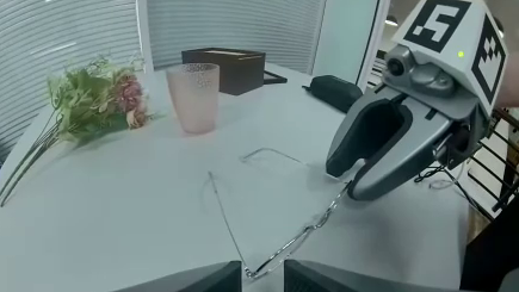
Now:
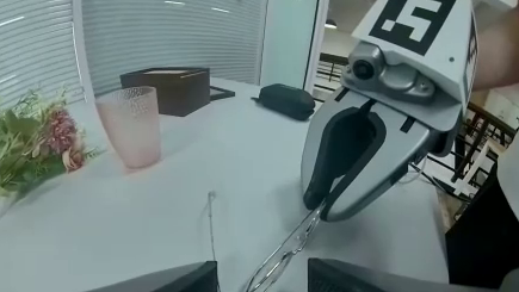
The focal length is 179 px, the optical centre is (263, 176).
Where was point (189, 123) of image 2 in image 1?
[241, 102]
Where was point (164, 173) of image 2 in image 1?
[216, 141]
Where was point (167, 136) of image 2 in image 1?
[221, 111]
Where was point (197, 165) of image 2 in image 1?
[246, 138]
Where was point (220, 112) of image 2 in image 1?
[271, 96]
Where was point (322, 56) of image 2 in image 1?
[379, 53]
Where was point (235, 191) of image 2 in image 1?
[277, 165]
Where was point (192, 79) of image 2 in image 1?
[249, 61]
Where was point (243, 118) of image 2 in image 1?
[293, 104]
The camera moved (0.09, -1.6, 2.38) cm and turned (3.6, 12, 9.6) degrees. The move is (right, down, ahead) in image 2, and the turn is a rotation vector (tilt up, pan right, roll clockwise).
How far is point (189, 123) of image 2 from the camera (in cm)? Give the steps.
Match in image 1: (241, 102)
Lens distortion: small
Corrected for the turn = (241, 102) rotated by (-3.6, -12, -9.6) degrees = (191, 119)
Disparity in y = 119 − 123 = -4 px, too small to triangulate
Depth ≈ 35.2 cm
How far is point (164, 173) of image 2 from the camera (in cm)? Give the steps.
Match in image 1: (216, 141)
Lens distortion: too large to triangulate
Depth ≈ 21.9 cm
